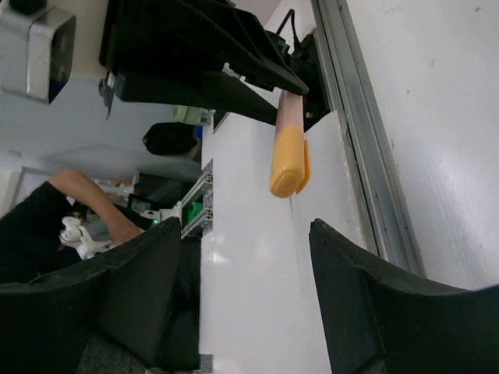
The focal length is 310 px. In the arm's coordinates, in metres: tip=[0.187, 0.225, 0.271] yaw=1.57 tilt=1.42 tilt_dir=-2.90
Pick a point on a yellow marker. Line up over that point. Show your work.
Yellow marker: pixel (290, 174)
Spot straight below the gripper: (494, 268)
Gap right in the image ≈ 0.015 m (as if seen from straight overhead; perspective puts the point's pixel left of the landing spot)
Gap up in the image ≈ 0.025 m
Image right, in the arm's axes = (cos(yaw), sin(yaw)) = (cos(1.57), sin(1.57)) = (0.001, 1.000)
Image up, in the arm's axes = (-sin(yaw), cos(yaw)) = (-1.000, 0.001)
Move = gap right · image right + gap up · image up = 0.015 · (0.001, 1.000) + 0.025 · (-1.000, 0.001) = (-0.025, 0.015) m
New position = tip + move = (0.187, 0.225) + (-0.025, 0.015) = (0.162, 0.240) m
Distance to move = √((-0.025)² + 0.015²) = 0.029 m
Lined up to begin with (within 0.02 m)? 0.029 ≥ 0.02, so no
